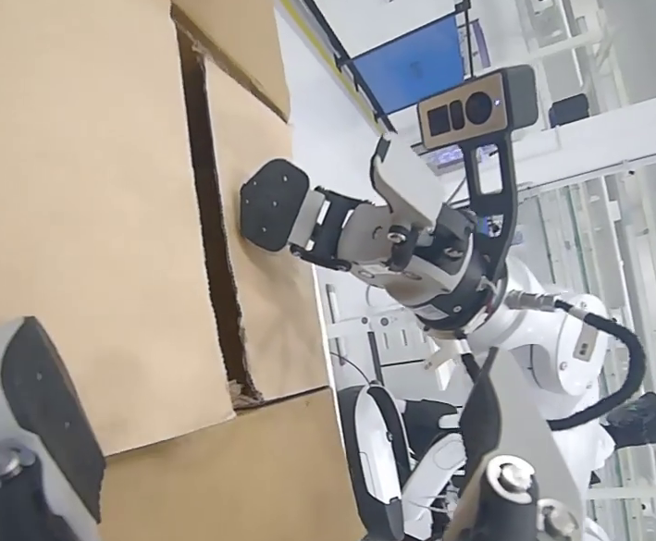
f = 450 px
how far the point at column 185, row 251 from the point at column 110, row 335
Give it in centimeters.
6

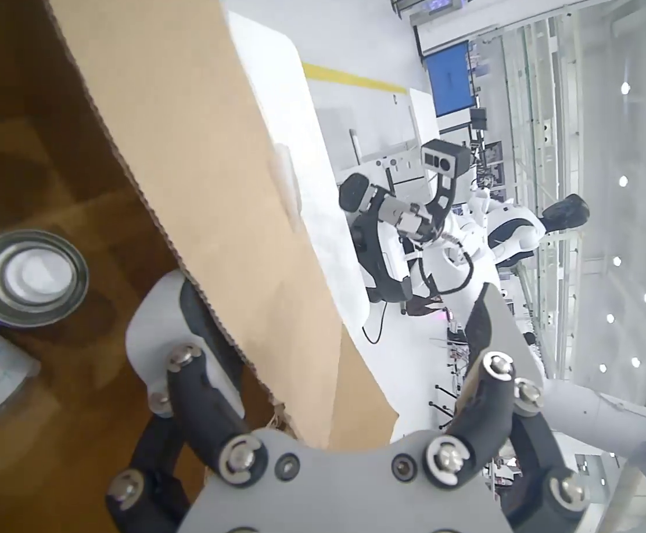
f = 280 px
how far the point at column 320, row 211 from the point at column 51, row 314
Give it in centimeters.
46

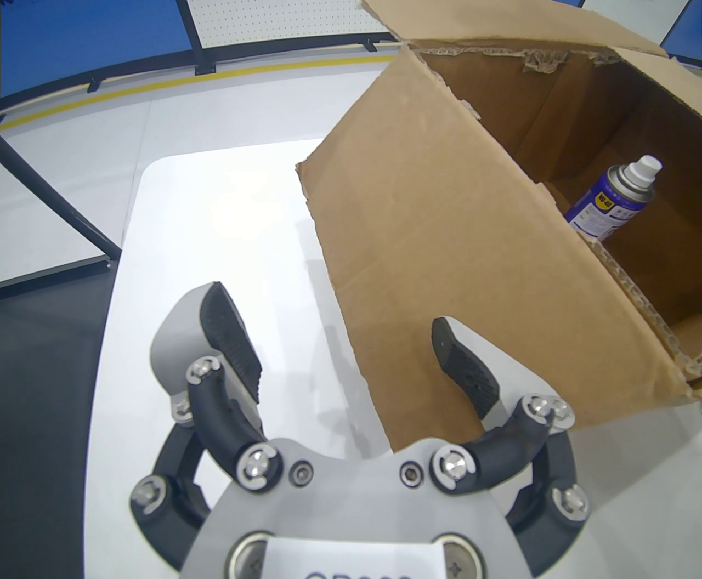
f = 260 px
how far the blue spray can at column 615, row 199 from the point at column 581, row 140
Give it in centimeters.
12

